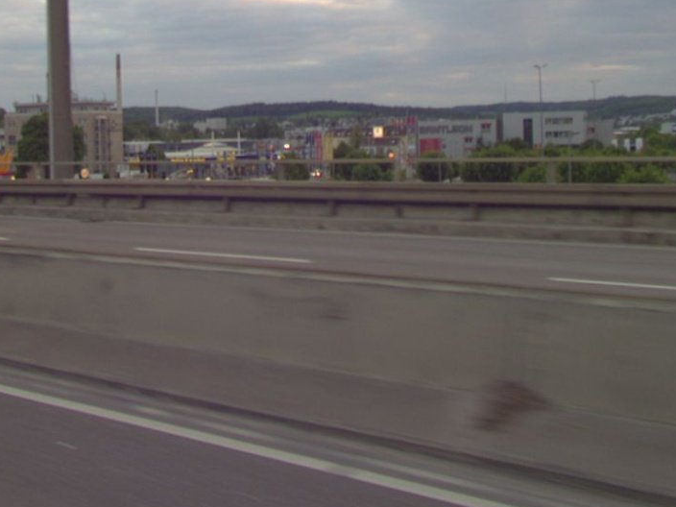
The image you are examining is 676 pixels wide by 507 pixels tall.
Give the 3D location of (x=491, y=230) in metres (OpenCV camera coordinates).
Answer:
(2.29, -0.36, 15.06)

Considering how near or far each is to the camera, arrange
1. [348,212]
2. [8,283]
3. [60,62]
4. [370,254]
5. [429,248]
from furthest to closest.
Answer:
[60,62]
[348,212]
[429,248]
[370,254]
[8,283]

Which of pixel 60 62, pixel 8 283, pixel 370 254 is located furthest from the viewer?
pixel 60 62

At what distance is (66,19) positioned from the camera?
2872cm

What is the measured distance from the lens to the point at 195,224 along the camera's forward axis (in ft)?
60.2

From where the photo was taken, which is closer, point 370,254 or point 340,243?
point 370,254

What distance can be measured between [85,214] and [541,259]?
1118 cm

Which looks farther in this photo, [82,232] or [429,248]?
[82,232]

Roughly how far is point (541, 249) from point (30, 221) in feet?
38.8

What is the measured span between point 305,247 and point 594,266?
4.26m

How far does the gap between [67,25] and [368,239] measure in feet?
57.7

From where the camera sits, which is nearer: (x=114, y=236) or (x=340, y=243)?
(x=340, y=243)

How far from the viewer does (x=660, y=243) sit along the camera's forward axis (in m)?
13.7

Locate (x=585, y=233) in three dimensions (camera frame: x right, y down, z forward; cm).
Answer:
(346, -31, 1428)

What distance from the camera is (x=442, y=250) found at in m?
13.2

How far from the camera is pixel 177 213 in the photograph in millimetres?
19219

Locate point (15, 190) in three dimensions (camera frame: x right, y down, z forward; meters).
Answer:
(-6.20, -1.15, 17.89)

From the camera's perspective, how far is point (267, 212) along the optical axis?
59.7 feet

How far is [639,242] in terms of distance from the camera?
45.6 feet

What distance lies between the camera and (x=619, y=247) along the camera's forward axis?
1357 cm

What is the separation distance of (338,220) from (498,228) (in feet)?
9.61

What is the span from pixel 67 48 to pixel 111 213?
11.2m

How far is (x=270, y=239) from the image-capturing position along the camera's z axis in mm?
15045
